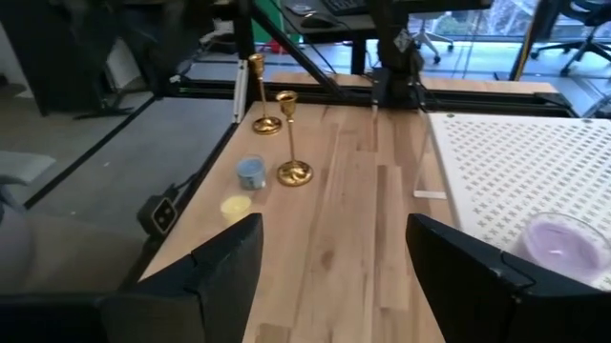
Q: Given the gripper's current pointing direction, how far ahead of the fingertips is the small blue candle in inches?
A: 16.0
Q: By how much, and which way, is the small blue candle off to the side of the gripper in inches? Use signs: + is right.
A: -4.5
